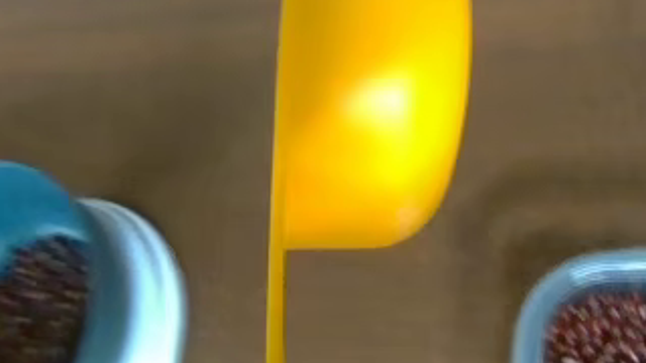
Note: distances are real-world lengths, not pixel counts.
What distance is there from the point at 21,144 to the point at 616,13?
41.9 centimetres

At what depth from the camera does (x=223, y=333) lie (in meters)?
0.400

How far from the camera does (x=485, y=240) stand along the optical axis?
371 mm

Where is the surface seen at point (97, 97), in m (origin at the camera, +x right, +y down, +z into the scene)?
(-0.168, -0.062, 0.479)

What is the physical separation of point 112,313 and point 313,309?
0.382 feet

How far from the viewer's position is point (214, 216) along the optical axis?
0.424 metres

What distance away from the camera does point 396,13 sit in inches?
3.81

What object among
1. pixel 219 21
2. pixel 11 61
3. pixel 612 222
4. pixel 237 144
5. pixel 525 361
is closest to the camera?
pixel 525 361

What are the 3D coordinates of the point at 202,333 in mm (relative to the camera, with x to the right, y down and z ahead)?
(-75, 95, 403)

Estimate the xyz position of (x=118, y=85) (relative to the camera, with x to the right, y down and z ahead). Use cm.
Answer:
(-15.2, -7.1, 47.7)

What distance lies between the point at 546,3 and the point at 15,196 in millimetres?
341

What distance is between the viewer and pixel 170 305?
0.394 meters

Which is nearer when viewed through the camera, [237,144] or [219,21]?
[237,144]

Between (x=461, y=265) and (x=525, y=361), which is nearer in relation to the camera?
(x=525, y=361)

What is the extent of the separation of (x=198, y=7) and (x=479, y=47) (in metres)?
0.205

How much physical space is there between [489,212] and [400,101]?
292mm

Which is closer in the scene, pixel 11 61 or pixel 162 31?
pixel 162 31

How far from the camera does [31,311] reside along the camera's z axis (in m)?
0.390

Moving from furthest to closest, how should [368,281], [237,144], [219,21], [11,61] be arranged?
[11,61], [219,21], [237,144], [368,281]

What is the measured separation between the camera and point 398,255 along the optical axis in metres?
0.383

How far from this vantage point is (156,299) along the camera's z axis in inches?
15.24

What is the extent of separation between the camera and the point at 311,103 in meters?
0.095
